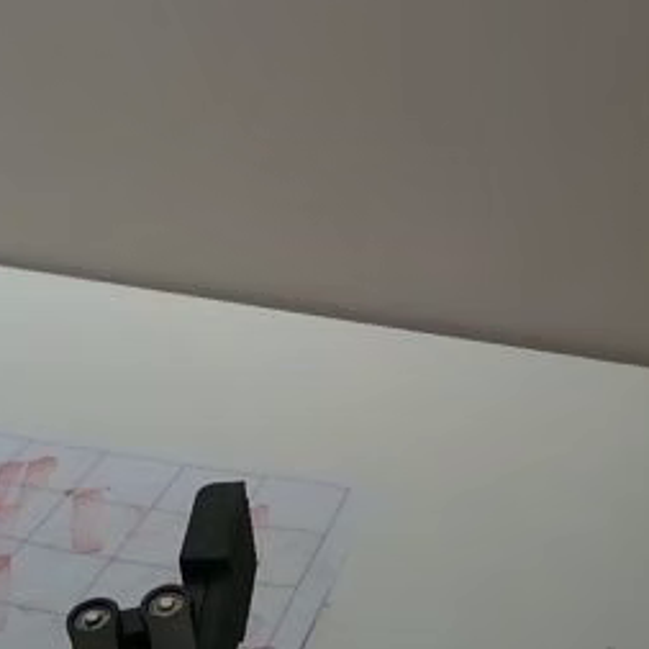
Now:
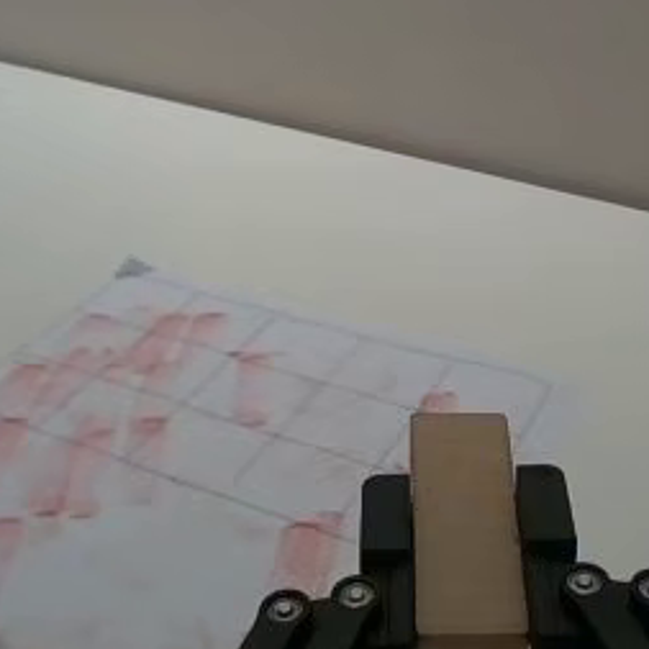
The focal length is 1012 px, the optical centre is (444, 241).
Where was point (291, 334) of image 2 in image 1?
[118, 470]
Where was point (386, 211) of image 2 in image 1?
[196, 352]
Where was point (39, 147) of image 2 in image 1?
out of view
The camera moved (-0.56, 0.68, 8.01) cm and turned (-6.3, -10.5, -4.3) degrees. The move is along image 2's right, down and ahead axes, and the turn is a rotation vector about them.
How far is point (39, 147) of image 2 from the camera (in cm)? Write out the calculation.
In image 1: out of view, so can't triangulate
Depth by eye ≈ 53.0 cm
